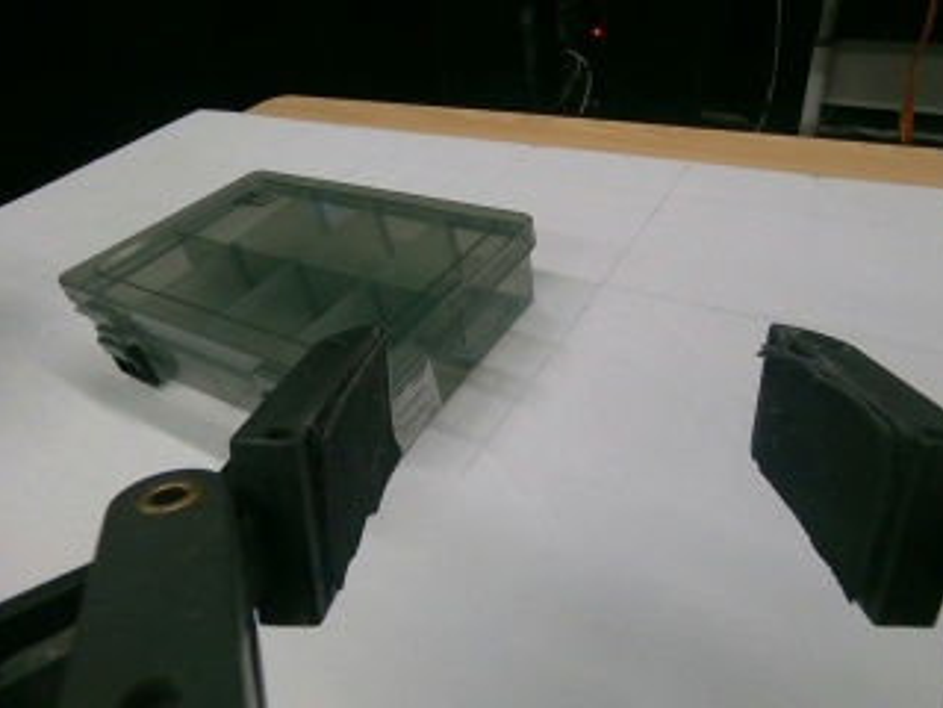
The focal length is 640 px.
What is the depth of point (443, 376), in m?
0.275
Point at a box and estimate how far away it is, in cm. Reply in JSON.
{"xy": [293, 261], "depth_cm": 31.4}
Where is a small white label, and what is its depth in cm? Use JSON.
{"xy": [416, 399], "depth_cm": 26.1}
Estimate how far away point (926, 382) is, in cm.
26.4
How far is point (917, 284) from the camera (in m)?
0.310
